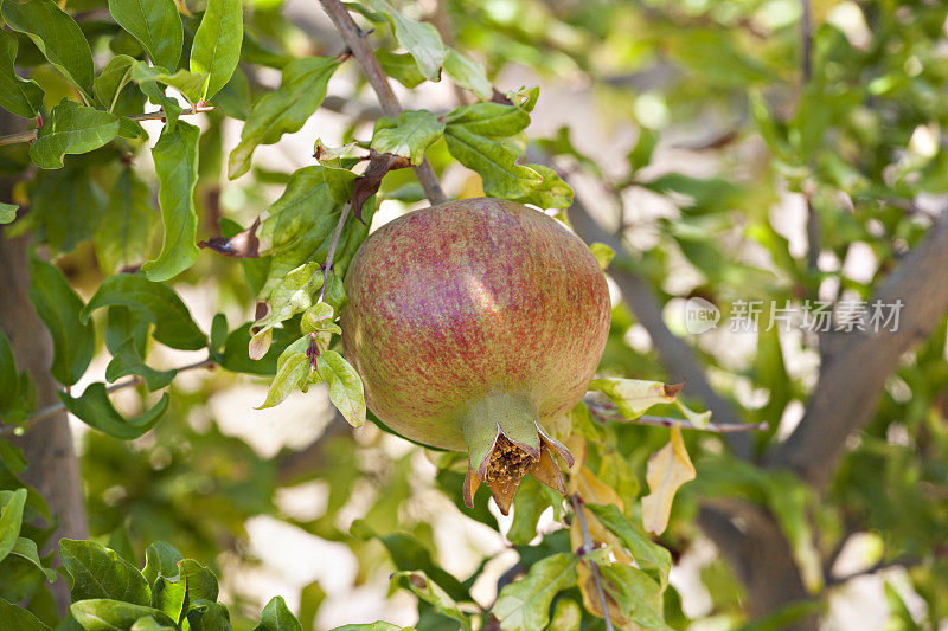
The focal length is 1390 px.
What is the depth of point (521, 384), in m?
0.436
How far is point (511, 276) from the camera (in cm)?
42.9
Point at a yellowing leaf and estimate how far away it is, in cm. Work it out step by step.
Position in the image: (665, 481)
Endpoints: (649, 532), (680, 429)
Apparent size = √((680 - 649)² + (532 - 429)²) = 108 px
True size ≈ 4.0 cm
Depth = focal length · true size / apparent size = 1390 · 4.0 / 108 = 51.5 cm
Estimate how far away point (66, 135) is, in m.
0.456
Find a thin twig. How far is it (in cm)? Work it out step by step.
Position in the image: (674, 422)
Endpoints: (589, 410), (764, 431)
Apparent size = √((764 - 589)² + (431 - 410)²) = 176 px
True size ≈ 6.7 cm
Depth = focal length · true size / apparent size = 1390 · 6.7 / 176 = 52.9 cm
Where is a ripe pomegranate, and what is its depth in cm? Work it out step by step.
Position in the image: (478, 333)
Endpoints: (437, 207), (506, 513)
Apparent size = √((506 - 437)² + (513 - 207)²) = 314 px
True size ≈ 9.8 cm
Depth = focal length · true size / apparent size = 1390 · 9.8 / 314 = 43.4 cm
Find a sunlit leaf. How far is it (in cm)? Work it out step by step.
Position in the image: (175, 200)
Endpoints: (172, 277), (180, 122)
Apparent size = √((180 - 172)² + (277 - 122)²) = 155 px
True size ≈ 5.1 cm
Depth = focal length · true size / apparent size = 1390 · 5.1 / 155 = 45.7 cm
